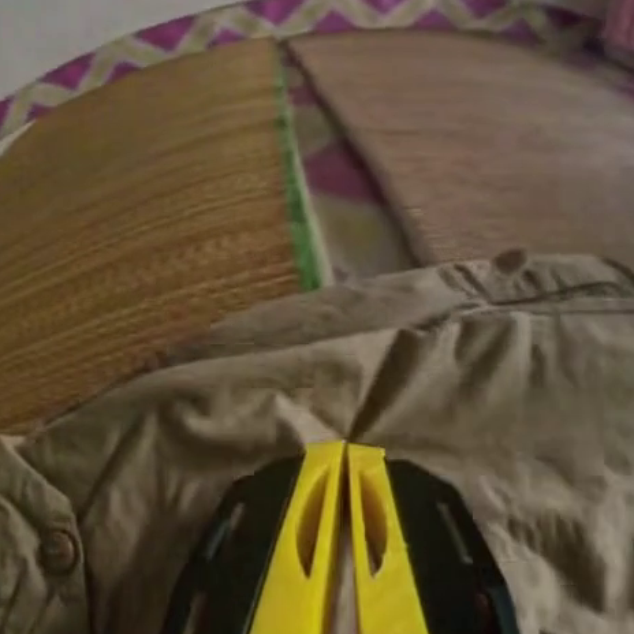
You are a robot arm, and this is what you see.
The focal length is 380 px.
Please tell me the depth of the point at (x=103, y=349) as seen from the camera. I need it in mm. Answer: From the viewpoint of this photo, the point at (x=103, y=349) is 333mm away.
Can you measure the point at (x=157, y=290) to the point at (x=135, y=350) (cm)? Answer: The estimated distance from the point at (x=135, y=350) to the point at (x=157, y=290) is 7.4cm.
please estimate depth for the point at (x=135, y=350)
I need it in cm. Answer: Relative to the camera, the point at (x=135, y=350) sits at a depth of 32.4cm.
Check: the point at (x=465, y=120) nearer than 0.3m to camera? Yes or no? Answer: no
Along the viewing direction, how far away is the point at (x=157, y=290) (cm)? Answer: The z-distance from the camera to the point at (x=157, y=290) is 37.4cm.
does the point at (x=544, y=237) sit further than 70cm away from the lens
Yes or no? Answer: no
